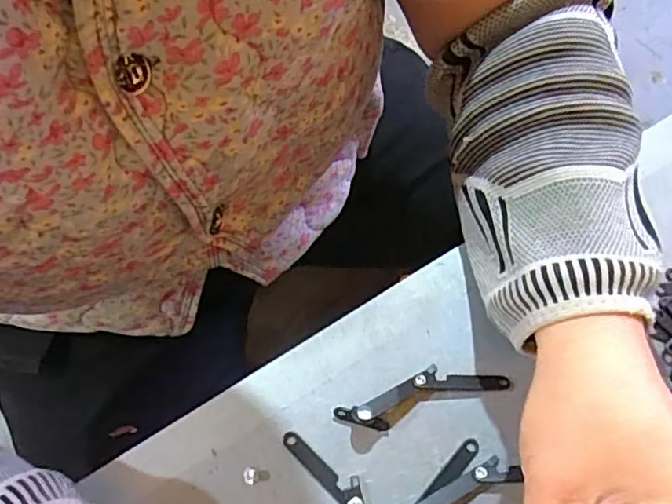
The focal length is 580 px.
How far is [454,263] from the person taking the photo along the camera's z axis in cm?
33.6

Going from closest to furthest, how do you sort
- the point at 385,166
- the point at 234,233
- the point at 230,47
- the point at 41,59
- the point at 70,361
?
1. the point at 41,59
2. the point at 230,47
3. the point at 234,233
4. the point at 70,361
5. the point at 385,166

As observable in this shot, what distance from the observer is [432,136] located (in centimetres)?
49.9

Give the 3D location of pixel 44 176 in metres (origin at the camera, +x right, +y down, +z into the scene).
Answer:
(-0.119, -0.031, 0.238)

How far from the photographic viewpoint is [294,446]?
29.9cm

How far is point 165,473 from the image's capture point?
29.2 centimetres

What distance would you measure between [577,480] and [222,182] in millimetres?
209

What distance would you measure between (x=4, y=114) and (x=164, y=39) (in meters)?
0.067

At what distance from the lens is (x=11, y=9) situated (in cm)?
19.9

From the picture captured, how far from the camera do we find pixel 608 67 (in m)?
0.298

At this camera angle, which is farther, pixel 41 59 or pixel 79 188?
pixel 79 188

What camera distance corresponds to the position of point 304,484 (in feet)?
0.959

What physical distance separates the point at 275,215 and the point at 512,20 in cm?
17.2

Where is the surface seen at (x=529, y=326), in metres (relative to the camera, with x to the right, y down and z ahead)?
(0.086, 0.033, 0.259)

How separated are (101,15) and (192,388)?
1.058 ft

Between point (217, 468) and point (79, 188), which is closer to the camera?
point (79, 188)

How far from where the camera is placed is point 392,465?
0.297 metres

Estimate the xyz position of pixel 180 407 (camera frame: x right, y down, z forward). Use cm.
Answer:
(-12.2, 12.3, 46.1)

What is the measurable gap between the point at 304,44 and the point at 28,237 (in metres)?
0.150

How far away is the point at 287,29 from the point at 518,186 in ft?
0.428

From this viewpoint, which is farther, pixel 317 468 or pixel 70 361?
pixel 70 361

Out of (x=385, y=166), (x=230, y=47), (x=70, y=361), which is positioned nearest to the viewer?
(x=230, y=47)

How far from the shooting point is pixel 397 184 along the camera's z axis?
1.749ft
